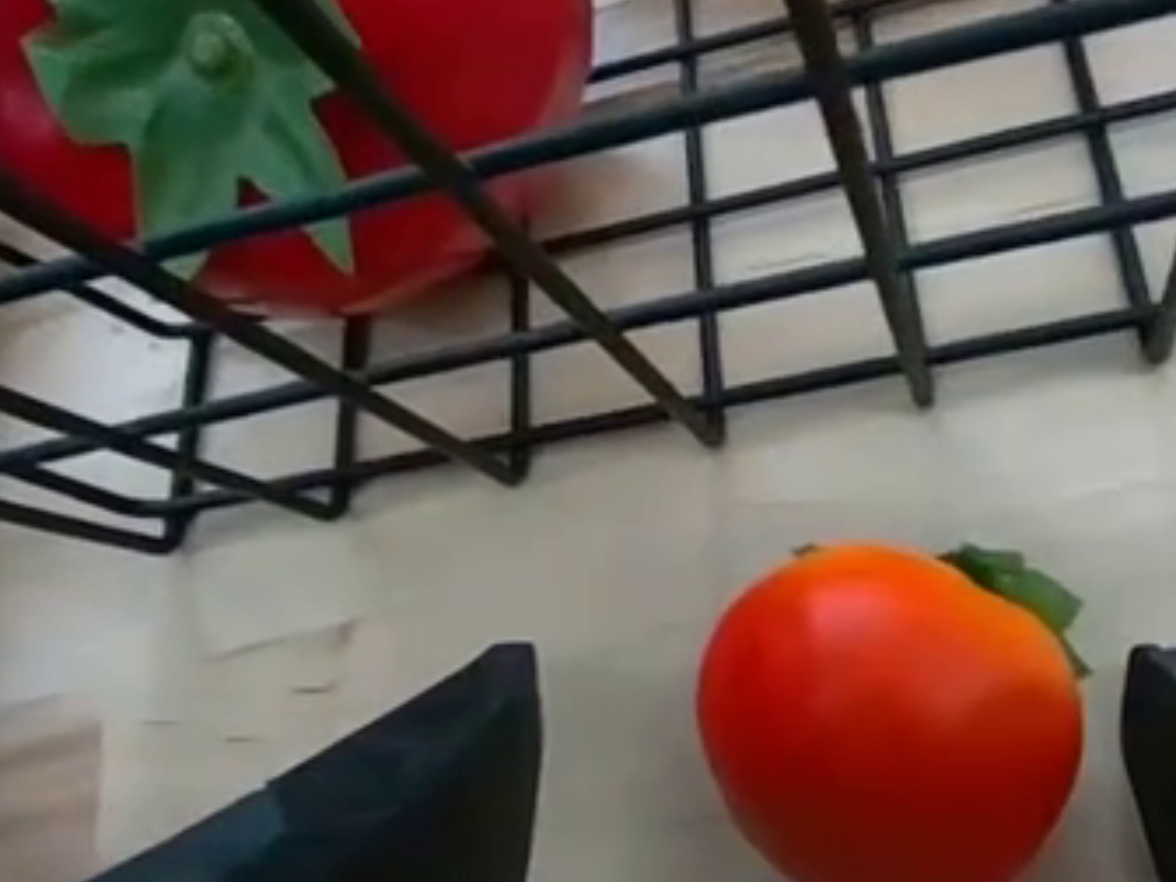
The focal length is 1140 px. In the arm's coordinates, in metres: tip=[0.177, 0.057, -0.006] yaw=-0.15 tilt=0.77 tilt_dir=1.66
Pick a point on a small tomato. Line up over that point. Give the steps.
Small tomato: at (890, 722)
Going straight down, the gripper lands at: (839, 691)
Gap right in the picture ≈ 0.006 m
Gap up in the picture ≈ -0.006 m
Picture right, in the arm's axes = (cos(yaw), sin(yaw)) = (cos(-0.15), sin(-0.15)) = (0.989, -0.149)
Picture up, in the arm's axes = (-sin(yaw), cos(yaw)) = (0.149, 0.989)
Move = gap right · picture right + gap up · picture up = 0.006 · (0.989, -0.149) + (-0.006) · (0.149, 0.989) = (0.005, -0.007) m
New position = tip + move = (0.177, 0.057) + (0.005, -0.007) = (0.182, 0.050) m
Distance to move = √(0.005² + (-0.007)²) = 0.009 m
Already lined up (within 0.02 m)? 0.009 < 0.02, so yes
